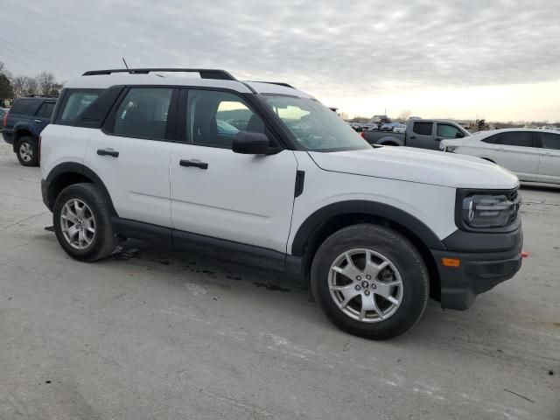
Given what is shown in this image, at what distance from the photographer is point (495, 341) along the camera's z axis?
3.35 m

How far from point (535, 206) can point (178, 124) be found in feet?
26.1

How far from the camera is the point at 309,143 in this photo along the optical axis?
3.59m

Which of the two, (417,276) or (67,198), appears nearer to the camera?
(417,276)

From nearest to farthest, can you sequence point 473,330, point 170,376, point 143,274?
point 170,376 → point 473,330 → point 143,274

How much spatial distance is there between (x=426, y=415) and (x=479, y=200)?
1.38 metres

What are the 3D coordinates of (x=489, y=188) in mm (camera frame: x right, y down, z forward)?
(1375, -141, 2982)

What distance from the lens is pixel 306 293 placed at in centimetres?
417

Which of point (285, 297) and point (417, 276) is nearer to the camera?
point (417, 276)

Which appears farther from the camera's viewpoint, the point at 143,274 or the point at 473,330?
the point at 143,274

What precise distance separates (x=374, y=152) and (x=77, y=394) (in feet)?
8.59

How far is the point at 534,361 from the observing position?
309 centimetres

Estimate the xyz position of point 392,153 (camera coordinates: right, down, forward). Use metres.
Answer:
(0.91, -0.45, 3.66)

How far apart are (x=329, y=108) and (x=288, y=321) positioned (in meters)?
2.23

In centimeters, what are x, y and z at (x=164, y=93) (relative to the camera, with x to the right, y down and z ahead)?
(-106, -107, 417)

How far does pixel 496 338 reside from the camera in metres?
3.41

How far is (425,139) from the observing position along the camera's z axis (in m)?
14.3

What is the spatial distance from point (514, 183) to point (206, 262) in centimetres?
305

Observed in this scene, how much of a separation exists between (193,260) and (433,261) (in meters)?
2.70

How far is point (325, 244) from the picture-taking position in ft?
10.9

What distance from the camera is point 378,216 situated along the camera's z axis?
3.26 m

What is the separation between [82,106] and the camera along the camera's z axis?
15.3 ft

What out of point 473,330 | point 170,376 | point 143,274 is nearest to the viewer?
point 170,376
